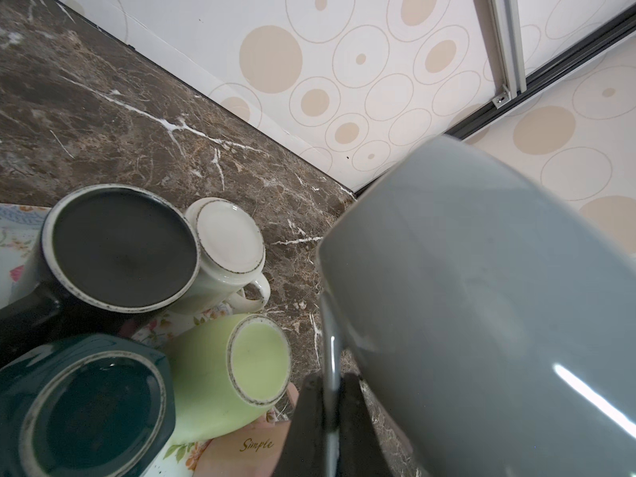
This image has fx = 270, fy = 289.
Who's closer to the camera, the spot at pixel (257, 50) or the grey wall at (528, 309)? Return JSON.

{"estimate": "grey wall at (528, 309)"}

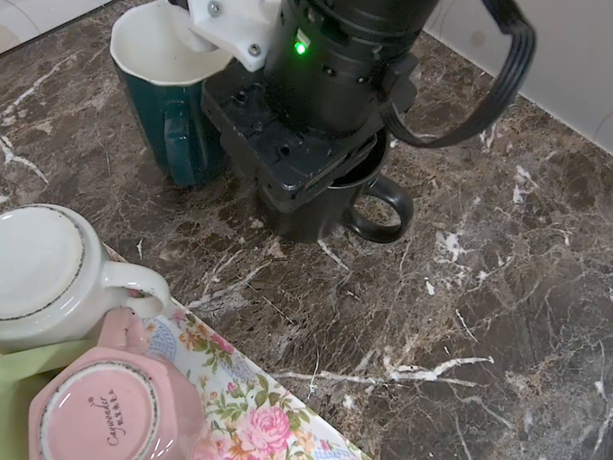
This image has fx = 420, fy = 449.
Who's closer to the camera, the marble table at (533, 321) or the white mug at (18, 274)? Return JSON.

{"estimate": "white mug"}

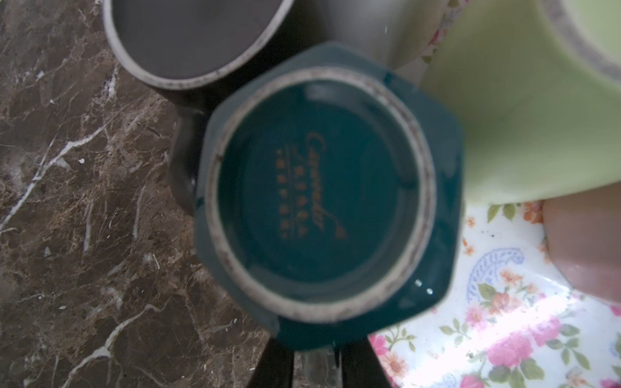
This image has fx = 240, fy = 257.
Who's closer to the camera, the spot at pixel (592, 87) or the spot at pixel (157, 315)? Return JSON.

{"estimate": "spot at pixel (592, 87)"}

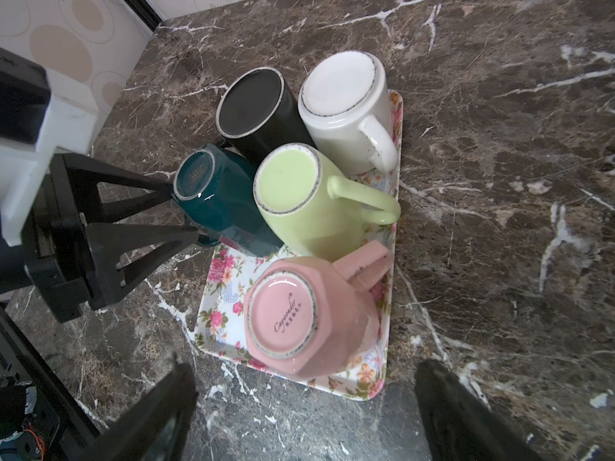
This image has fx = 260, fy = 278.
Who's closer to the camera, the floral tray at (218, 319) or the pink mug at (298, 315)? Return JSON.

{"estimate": "pink mug"}

